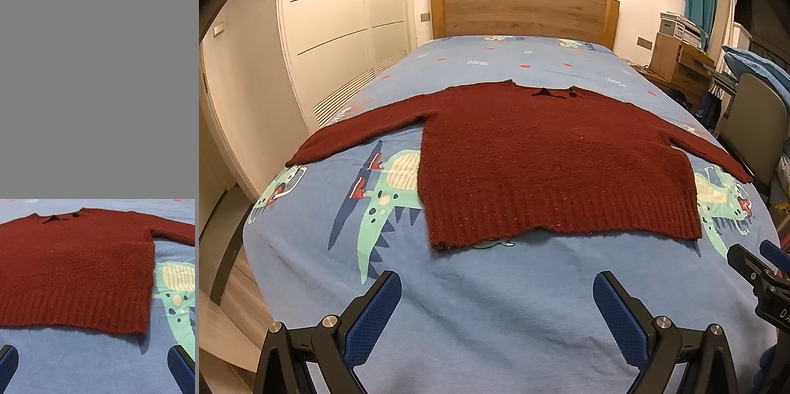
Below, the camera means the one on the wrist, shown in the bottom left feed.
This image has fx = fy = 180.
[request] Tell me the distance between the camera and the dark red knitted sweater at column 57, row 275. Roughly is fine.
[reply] About 13 inches
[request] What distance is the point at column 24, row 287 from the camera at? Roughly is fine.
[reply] About 12 inches
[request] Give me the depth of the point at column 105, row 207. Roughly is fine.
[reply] About 24 inches
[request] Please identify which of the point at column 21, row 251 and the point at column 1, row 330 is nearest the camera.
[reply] The point at column 1, row 330
